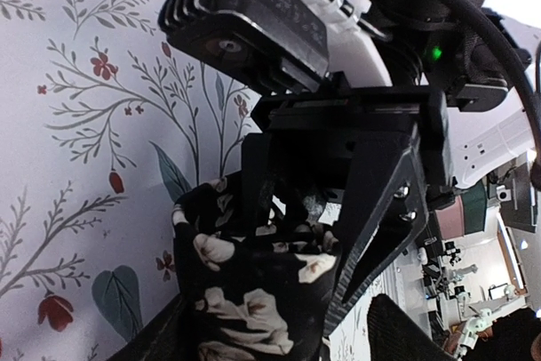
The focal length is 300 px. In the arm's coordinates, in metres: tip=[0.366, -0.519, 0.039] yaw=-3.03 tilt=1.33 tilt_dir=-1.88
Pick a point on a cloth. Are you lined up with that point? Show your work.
Cloth: pixel (258, 291)
Where the gripper would land if lowered vertically: (194, 312)
Offset right in the image ≈ -0.026 m, after correcting for the viewing angle (in raw pixels, the point is right of the landing spot)
Offset up in the image ≈ 0.001 m
Image right, in the arm's axes = (cos(yaw), sin(yaw)) = (cos(-3.03), sin(-3.03)) = (-0.994, -0.111)
Image up, in the arm's axes = (-sin(yaw), cos(yaw)) = (0.111, -0.994)
Move = offset right × image right + offset up × image up = -0.026 × (-0.994, -0.111) + 0.001 × (0.111, -0.994) = (0.026, 0.002) m
Goal = tip + move = (0.366, -0.519) + (0.026, 0.002) = (0.392, -0.517) m
Length of the move = √(0.026² + 0.002²) = 0.026 m
Lined up (within 0.02 m)? 0.026 ≥ 0.02, so no
